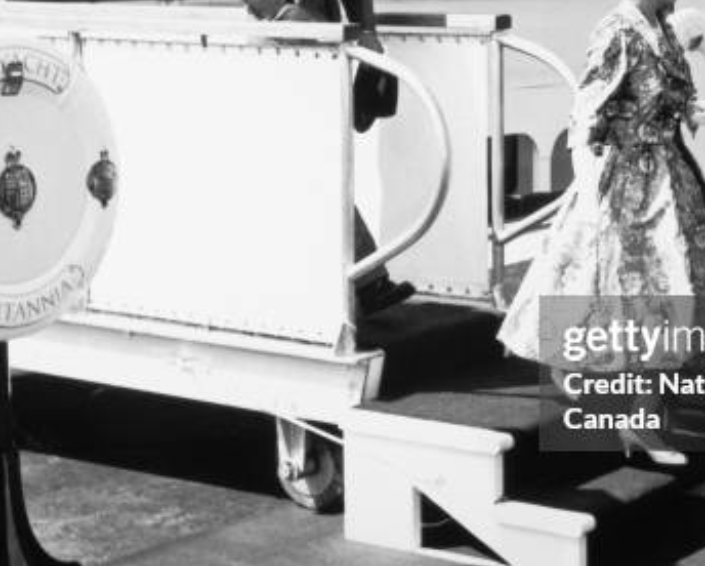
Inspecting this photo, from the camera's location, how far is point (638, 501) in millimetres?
6440

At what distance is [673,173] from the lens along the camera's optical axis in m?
6.63

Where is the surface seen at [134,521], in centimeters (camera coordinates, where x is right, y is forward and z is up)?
(-74, 705, -81)

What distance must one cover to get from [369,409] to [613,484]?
0.83 meters

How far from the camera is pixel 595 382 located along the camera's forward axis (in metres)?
6.64

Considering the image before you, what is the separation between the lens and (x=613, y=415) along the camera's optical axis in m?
6.67

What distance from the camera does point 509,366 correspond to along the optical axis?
727 cm

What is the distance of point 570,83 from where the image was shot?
23.3ft

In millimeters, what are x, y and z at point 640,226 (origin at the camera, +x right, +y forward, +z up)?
(927, 6594, 181)

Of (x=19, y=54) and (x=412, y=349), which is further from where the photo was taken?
(x=412, y=349)

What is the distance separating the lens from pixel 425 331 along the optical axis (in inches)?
280

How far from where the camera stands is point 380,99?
7201 millimetres

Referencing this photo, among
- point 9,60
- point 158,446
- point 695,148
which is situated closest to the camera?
point 9,60

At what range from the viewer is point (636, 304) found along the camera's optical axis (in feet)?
21.5

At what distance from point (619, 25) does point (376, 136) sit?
4.07 feet

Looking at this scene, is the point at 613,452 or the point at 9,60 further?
the point at 613,452

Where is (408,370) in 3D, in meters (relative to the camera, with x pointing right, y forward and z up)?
(0.19, 7.09, -0.30)

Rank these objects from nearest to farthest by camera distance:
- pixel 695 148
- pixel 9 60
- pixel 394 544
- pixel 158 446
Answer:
pixel 9 60, pixel 394 544, pixel 158 446, pixel 695 148

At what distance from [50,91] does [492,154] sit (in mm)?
2237

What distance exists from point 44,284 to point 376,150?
2068mm

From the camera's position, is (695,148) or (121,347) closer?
(121,347)

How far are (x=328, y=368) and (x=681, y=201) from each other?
1281 millimetres

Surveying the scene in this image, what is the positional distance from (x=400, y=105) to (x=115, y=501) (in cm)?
174
